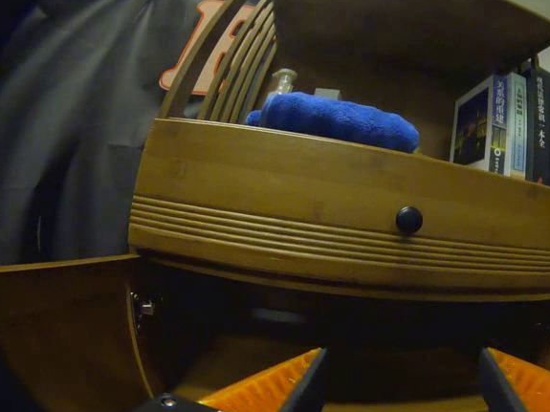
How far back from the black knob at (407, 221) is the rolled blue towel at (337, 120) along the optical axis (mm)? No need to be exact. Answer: 53 mm
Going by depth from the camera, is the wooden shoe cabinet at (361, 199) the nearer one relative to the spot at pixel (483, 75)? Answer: yes
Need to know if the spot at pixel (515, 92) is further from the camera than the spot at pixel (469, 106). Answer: no
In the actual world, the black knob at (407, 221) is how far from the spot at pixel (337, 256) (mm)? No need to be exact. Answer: 73 mm
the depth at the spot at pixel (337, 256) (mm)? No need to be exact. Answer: 264 mm
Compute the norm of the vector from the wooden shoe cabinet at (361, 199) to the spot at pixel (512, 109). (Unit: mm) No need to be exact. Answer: 375 mm
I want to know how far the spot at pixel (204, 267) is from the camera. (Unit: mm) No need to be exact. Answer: 293 mm
